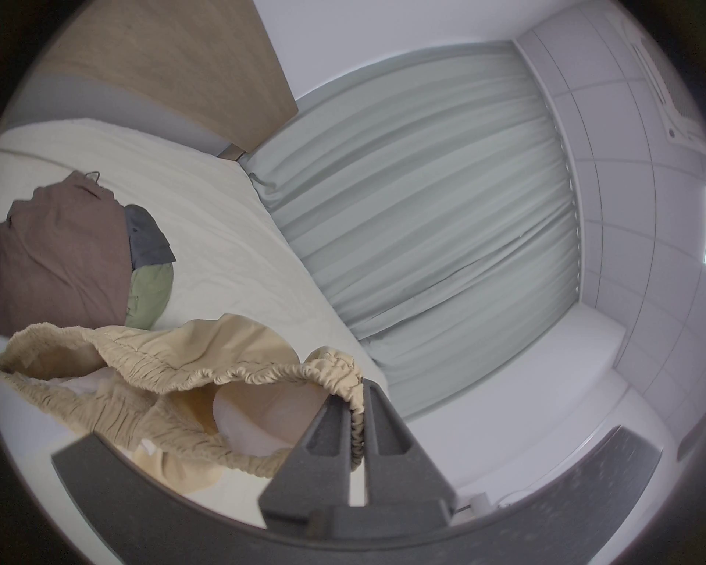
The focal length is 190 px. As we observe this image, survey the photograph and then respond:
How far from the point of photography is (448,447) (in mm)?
1321

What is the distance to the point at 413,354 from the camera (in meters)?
1.478

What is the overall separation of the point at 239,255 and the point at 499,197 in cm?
162.1

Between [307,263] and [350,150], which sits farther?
[307,263]

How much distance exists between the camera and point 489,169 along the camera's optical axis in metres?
1.028

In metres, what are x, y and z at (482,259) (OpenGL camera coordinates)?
(0.966, 0.179, -1.248)

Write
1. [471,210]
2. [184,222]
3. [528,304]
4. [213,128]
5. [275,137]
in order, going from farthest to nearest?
[528,304] → [471,210] → [275,137] → [213,128] → [184,222]

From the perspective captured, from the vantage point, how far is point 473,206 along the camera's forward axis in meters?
1.123

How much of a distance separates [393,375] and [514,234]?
1.545m

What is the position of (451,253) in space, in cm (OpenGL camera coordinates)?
(69.4, 21.1, -124.6)

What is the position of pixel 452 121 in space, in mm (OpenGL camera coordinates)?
(632, 1028, -897)

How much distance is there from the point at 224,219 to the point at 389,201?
2.962 ft

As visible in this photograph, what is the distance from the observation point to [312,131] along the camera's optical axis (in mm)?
887

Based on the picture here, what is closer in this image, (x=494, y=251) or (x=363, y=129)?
(x=363, y=129)

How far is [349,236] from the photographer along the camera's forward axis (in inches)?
46.69

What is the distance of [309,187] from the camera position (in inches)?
41.16

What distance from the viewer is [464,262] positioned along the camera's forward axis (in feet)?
4.170

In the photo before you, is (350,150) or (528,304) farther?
(528,304)

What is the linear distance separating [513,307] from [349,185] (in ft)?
5.598

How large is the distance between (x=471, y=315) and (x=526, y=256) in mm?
697

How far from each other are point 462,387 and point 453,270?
4.196 feet

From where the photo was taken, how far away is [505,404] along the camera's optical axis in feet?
4.399

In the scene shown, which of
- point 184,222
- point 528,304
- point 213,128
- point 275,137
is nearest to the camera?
point 184,222
